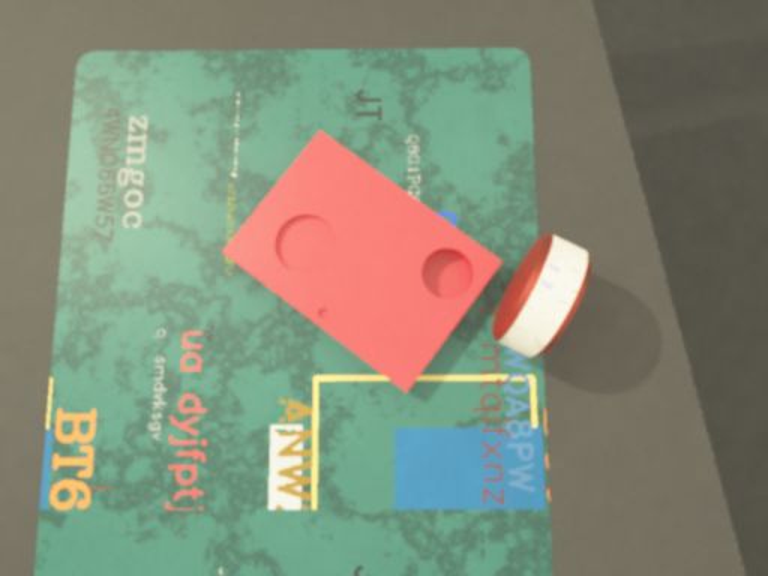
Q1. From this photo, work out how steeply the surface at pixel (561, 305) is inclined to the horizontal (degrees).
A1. 12

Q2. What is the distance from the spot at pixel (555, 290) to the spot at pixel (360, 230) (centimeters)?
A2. 15

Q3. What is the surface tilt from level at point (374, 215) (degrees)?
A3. 0

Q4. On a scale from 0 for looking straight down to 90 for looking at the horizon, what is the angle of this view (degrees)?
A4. 8

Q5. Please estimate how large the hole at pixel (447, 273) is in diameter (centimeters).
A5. 4

